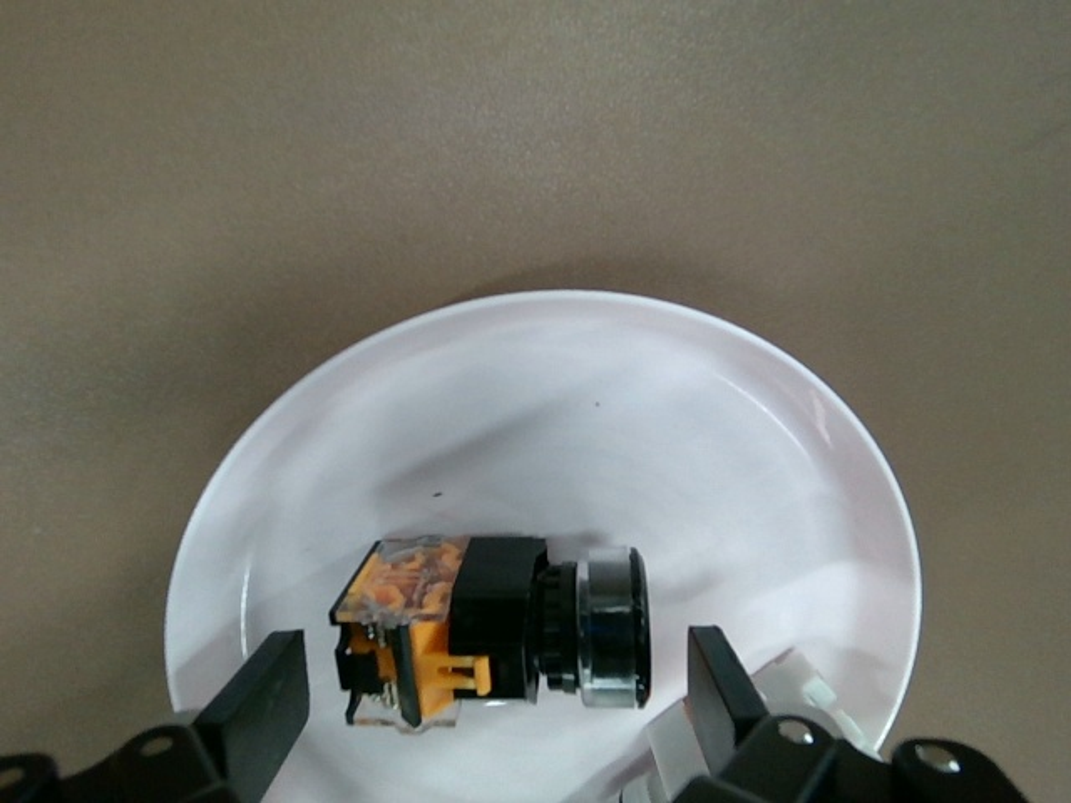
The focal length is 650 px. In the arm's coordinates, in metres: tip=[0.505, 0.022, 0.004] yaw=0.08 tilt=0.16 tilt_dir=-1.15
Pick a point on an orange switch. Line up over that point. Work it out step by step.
Orange switch: pixel (484, 629)
Where the gripper would land: (496, 639)
Error right in the image ≈ -0.002 m
Error up in the image ≈ 0.020 m
Image right, in the arm's axes = (cos(yaw), sin(yaw)) = (cos(0.08), sin(0.08)) = (0.997, 0.080)
Image up, in the arm's axes = (-sin(yaw), cos(yaw)) = (-0.080, 0.997)
Move = error right * image right + error up * image up = -0.002 * (0.997, 0.080) + 0.020 * (-0.080, 0.997) = (-0.004, 0.020) m
New position = tip + move = (0.505, 0.022) + (-0.004, 0.020) = (0.501, 0.042) m
Distance to move = sqrt((-0.004)^2 + 0.020^2) = 0.02040 m
Lined up already (within 0.02 m)? 0.02040 >= 0.02, so no
